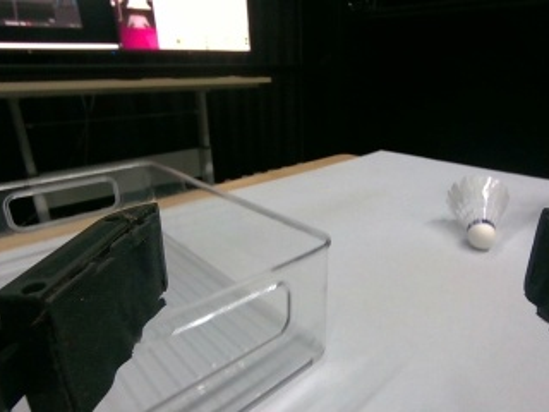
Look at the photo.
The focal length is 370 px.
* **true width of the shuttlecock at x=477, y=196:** 2 in
